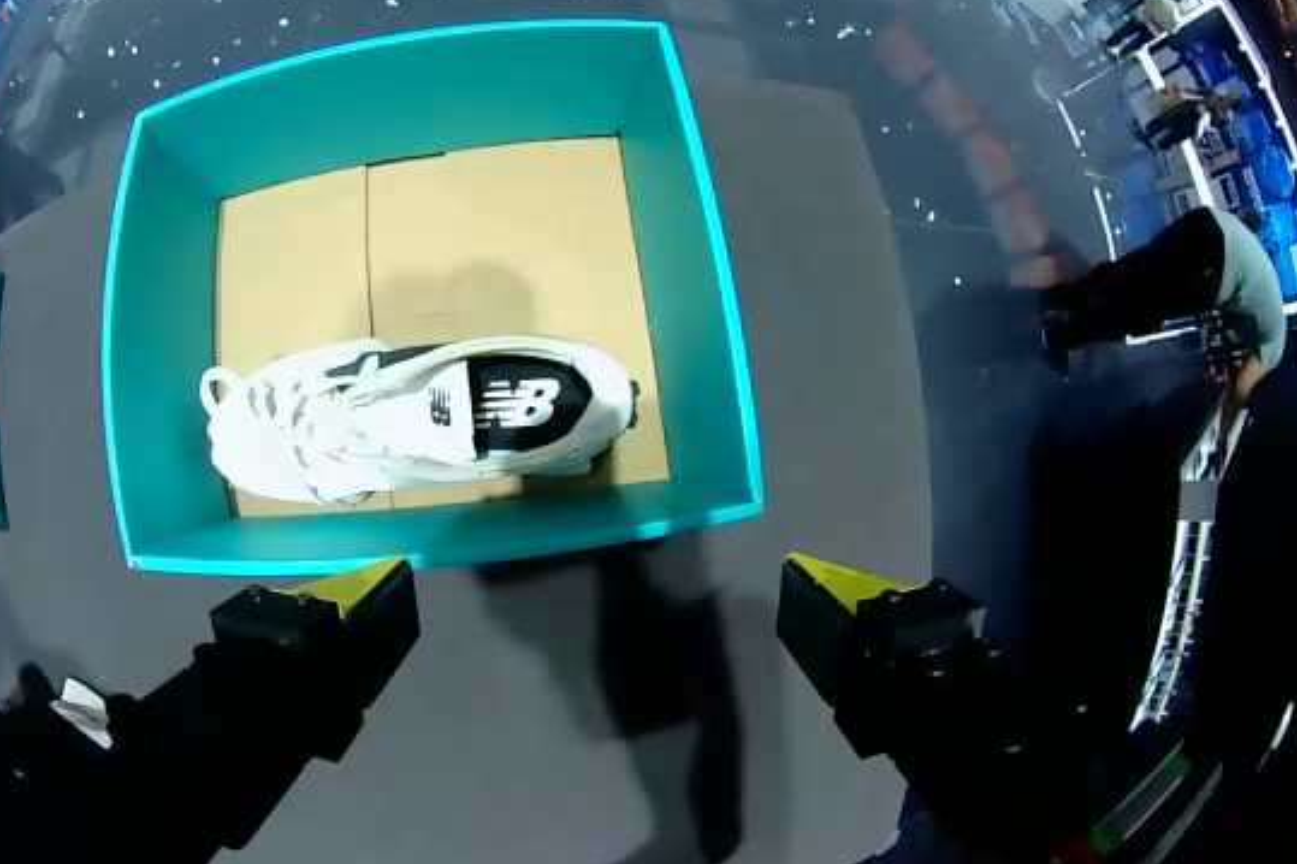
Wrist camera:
The displacement taking the teal shoebox seen at (407, 95) to the white tongue seen at (429, 419), expressed in the camera's left/right, up/down and forward/back, is 4.0 cm to the right, 21.6 cm down and 2.9 cm back.
For the teal shoebox versus the shoe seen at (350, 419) in the camera frame, the vertical direction is up.
To reach the horizontal middle of the picture, the shoe must slide right.
